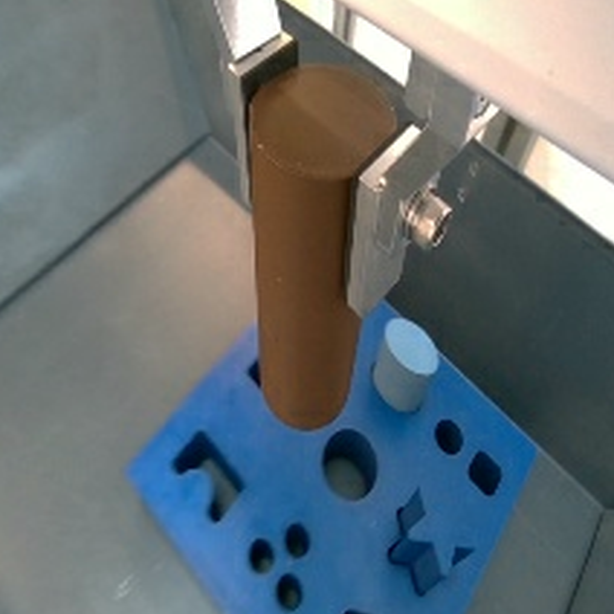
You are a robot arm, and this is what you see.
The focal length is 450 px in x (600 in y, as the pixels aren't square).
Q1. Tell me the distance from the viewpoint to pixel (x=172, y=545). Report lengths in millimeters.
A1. Around 358 mm.

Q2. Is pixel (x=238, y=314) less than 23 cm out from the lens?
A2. Nope

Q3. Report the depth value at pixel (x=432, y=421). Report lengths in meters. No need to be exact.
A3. Looks like 0.37 m.

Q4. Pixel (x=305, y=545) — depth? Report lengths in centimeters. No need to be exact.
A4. About 33 cm from the camera.

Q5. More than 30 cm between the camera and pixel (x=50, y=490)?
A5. Yep

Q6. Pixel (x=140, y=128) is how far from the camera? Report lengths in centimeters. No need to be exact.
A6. Maybe 51 cm.

